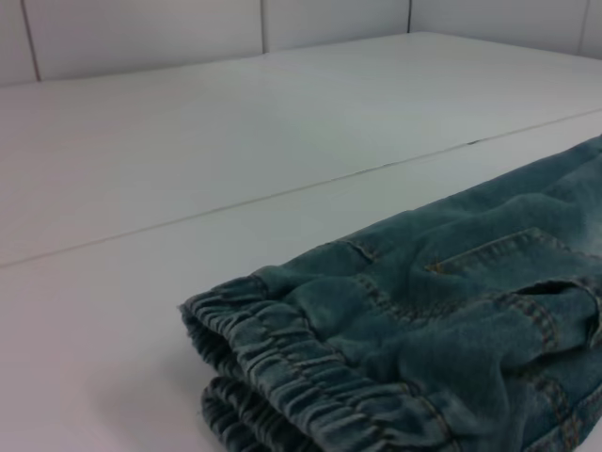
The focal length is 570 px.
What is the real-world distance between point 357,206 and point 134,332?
205mm

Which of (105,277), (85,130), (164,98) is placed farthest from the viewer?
(164,98)

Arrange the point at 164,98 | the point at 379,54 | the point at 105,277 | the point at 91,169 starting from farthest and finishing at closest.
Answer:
the point at 379,54
the point at 164,98
the point at 91,169
the point at 105,277

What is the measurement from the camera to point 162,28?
0.93m

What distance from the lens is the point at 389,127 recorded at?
627mm

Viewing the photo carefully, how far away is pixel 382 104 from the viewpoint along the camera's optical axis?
2.361 ft

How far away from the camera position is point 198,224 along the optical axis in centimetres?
42.1

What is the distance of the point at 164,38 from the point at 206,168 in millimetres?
504

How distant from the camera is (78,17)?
2.812 feet

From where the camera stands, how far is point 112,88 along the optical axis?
32.48 inches

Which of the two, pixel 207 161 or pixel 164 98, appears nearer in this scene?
pixel 207 161

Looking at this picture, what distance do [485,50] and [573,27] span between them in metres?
0.15

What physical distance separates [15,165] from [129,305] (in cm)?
29.2

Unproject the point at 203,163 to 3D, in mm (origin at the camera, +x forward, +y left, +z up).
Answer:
(537, 86, 62)

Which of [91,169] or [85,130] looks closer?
[91,169]

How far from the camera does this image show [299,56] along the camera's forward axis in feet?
3.37

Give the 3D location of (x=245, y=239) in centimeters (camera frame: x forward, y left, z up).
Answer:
(39.8, 3.4, -0.7)

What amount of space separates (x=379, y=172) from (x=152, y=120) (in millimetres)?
305

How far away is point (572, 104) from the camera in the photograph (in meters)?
0.70

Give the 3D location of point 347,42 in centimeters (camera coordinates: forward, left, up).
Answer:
(114.5, -10.4, 37.0)

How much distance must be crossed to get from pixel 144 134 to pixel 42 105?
0.21 metres

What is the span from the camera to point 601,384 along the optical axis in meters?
0.24

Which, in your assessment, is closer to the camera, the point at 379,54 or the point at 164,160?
the point at 164,160
